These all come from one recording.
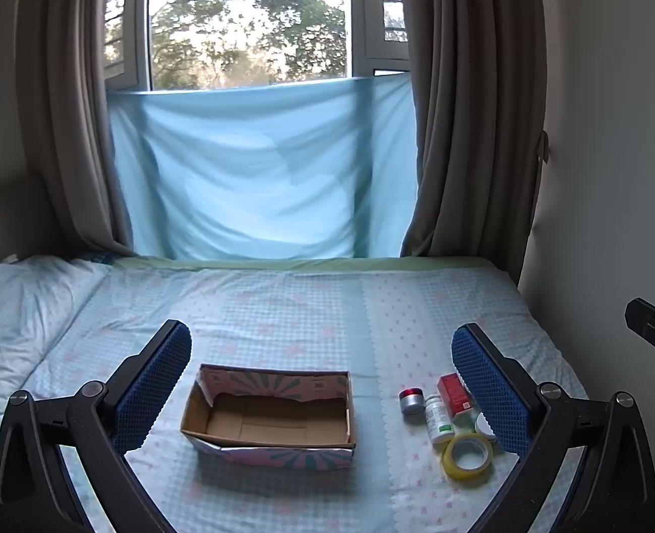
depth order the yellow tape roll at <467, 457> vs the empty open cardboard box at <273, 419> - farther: The empty open cardboard box
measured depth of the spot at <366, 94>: 100.3 cm
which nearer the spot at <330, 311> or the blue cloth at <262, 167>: The spot at <330, 311>
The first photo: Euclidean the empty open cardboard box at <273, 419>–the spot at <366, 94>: 106.3 cm
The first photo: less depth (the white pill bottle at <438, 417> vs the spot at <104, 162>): The white pill bottle at <438, 417>
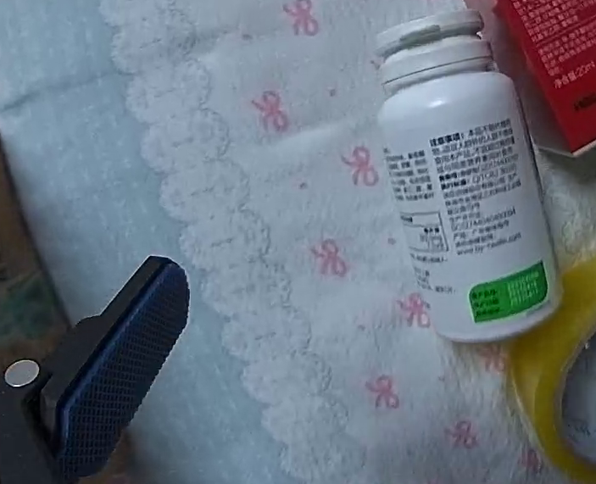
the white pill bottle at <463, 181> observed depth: 14.8 cm
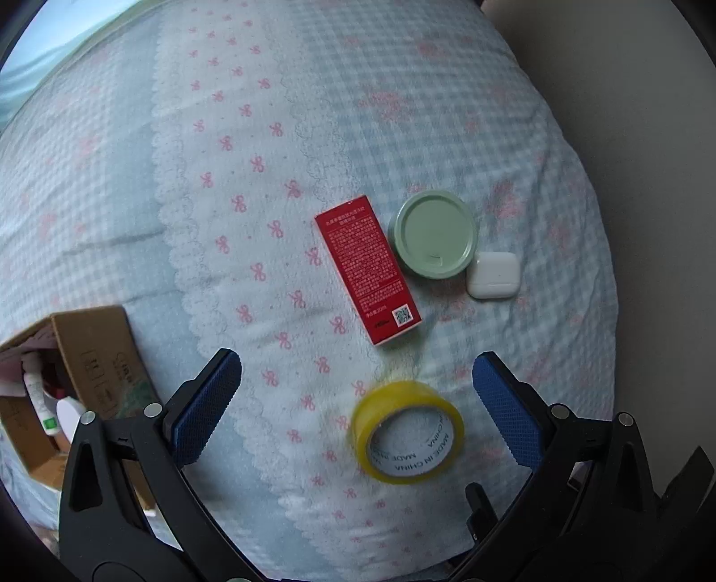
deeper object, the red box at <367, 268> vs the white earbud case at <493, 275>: The white earbud case
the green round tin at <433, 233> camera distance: 20.2 cm
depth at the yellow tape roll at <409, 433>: 23.4 cm
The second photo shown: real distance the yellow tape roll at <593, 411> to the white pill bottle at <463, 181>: 13.6 cm
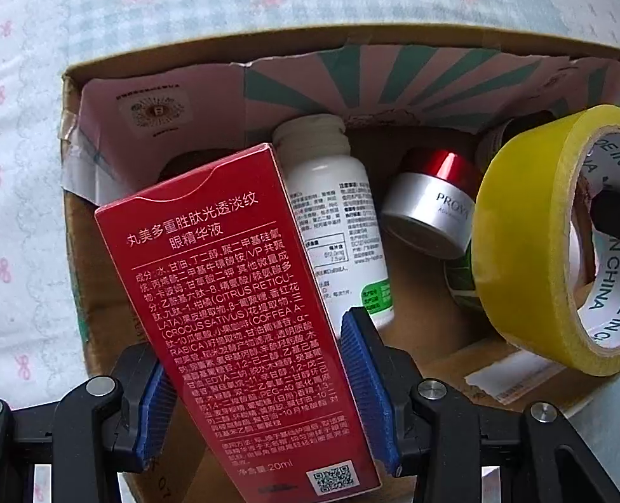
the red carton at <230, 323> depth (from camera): 8.9 cm
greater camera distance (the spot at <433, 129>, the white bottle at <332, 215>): The spot at <433, 129>
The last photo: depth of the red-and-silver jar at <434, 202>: 18.2 cm
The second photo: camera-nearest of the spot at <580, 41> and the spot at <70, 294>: The spot at <580, 41>
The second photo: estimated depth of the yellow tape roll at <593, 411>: 19.8 cm
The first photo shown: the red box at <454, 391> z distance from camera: 59.7 cm
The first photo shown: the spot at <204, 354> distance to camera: 74.7 cm
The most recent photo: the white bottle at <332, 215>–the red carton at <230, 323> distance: 9.5 cm
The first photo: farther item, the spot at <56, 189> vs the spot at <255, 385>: The spot at <56, 189>
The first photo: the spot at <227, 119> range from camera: 104.8 cm
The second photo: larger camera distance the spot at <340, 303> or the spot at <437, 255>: The spot at <340, 303>
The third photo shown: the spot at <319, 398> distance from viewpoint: 22.5 cm
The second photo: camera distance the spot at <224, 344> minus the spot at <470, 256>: 6.4 cm
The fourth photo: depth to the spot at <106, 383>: 7.7 cm
